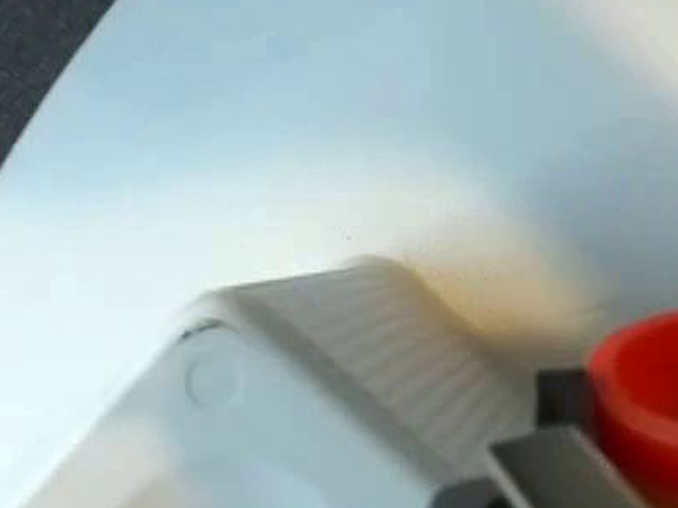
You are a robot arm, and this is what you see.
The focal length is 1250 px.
Prompt: how much further is the surface at column 51, row 304 than the surface at column 140, row 381 from the cam
Response: 0.180m

Prompt: Between the surface at column 140, row 381 and the surface at column 51, row 304, how far is it?
Response: 0.190m

Prompt: how much further is the surface at column 565, row 158 than the surface at column 471, row 466 from the cam
Response: 0.144m

Prompt: Say which is more distant from the camera: the surface at column 519, row 126 or the surface at column 203, row 364.
Response: the surface at column 519, row 126

Prompt: How far does the surface at column 282, row 410 lie from the point of view of this shot?
Response: 0.295m

Prompt: If you stretched a string from the surface at column 282, row 410 straight to the surface at column 471, row 466, how long would it be?
Response: 0.046m

